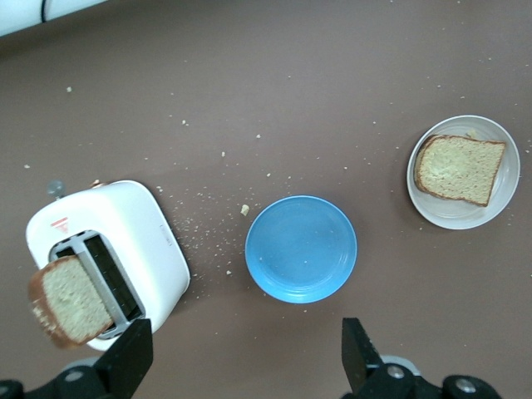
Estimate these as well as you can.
Operator: How should I move — left/right, up/down — so the gripper aims at the toaster?
Robot: 19.4 cm left; 1.2 cm up
Operator: Please estimate how far the toaster lies ahead of the gripper tips along its pointing axis.
Robot: 25.5 cm
Operator: In this image, how far are the gripper's fingertips from the blue plate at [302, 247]?
Robot: 42.7 cm
